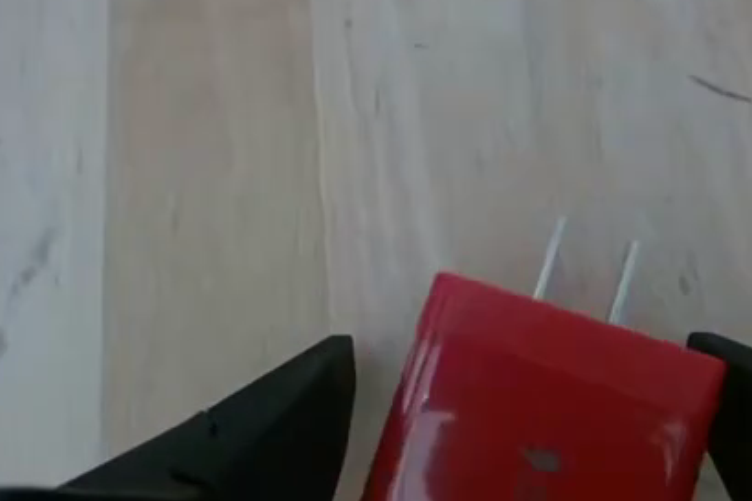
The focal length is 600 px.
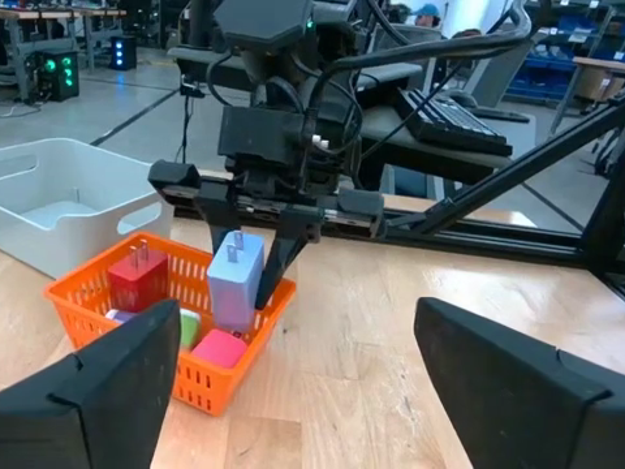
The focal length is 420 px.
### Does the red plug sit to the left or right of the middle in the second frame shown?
left

